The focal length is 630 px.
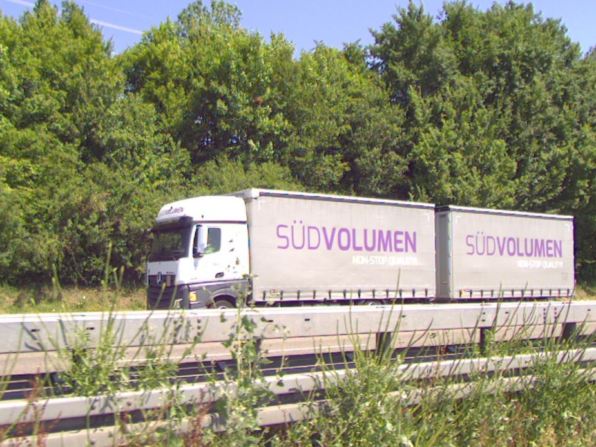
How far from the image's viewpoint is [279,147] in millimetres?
34059

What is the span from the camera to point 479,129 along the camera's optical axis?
4104cm

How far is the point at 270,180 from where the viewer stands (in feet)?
104

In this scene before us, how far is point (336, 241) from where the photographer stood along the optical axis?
20486 mm

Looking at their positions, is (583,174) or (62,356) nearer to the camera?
(62,356)

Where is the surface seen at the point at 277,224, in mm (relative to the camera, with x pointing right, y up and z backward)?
(-654, -28, -19125)

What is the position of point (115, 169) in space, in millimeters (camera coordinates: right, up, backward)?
(-8085, 2322, -27404)

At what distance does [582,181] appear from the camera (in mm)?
45452

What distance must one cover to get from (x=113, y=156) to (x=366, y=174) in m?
15.3

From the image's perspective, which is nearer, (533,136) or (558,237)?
(558,237)

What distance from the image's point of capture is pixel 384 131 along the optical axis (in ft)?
127

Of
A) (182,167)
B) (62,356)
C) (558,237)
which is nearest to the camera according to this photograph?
(62,356)

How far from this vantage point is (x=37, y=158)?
28250mm

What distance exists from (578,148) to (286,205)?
3100 cm

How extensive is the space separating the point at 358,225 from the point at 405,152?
17.7 metres

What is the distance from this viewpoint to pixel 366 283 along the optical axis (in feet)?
69.5

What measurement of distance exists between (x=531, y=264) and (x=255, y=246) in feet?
43.3

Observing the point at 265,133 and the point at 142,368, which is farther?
the point at 265,133

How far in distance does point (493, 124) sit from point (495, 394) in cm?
3802

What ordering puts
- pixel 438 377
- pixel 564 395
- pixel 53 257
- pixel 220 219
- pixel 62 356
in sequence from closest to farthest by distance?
pixel 62 356, pixel 438 377, pixel 564 395, pixel 220 219, pixel 53 257

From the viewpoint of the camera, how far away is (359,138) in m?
38.3

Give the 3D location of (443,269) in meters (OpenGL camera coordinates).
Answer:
(5.11, -1.62, -23.65)

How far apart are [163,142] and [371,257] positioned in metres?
15.7
